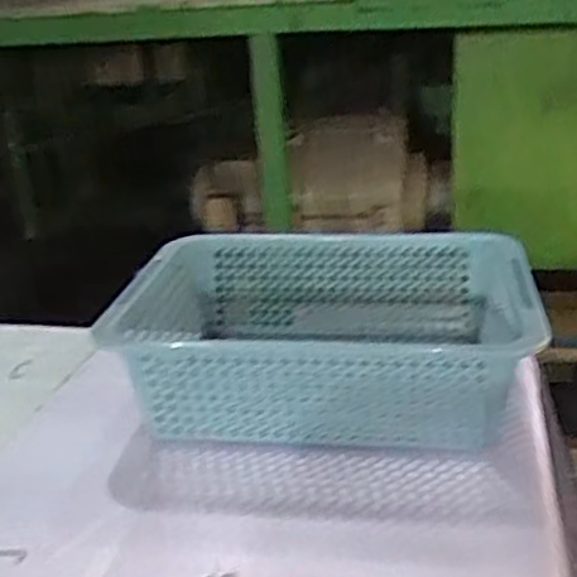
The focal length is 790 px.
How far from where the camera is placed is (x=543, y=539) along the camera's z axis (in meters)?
0.585

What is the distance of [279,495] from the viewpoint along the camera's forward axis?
0.660 m

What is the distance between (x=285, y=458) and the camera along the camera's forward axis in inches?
27.81

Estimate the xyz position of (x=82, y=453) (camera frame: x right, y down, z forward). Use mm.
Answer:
(-190, 153, 730)

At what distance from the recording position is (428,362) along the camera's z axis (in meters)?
0.646

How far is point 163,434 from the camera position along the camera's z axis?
2.376ft

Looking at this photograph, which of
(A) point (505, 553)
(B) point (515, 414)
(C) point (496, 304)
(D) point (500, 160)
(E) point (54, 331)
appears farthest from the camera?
(D) point (500, 160)

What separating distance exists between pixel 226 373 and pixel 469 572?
0.255 meters

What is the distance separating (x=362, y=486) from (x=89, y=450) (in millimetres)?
260

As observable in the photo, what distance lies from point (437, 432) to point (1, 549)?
14.79 inches

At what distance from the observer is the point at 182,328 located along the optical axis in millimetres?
889

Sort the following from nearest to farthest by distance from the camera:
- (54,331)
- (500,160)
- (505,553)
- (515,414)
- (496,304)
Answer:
(505,553) < (515,414) < (496,304) < (54,331) < (500,160)

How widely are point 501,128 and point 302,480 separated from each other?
1.224m

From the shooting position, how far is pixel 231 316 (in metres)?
0.930

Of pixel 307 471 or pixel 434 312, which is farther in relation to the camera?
pixel 434 312

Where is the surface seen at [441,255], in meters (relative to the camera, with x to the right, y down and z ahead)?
(0.172, -0.037, 0.893)

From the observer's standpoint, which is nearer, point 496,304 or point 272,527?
point 272,527

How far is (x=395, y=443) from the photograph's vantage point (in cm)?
71.0

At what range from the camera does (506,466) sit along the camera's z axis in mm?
669

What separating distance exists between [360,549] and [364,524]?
0.029 meters

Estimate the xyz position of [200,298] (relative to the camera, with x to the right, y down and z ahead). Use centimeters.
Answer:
(-10.1, 1.2, 90.6)

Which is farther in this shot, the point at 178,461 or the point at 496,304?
the point at 496,304

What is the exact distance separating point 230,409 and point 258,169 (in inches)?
59.25
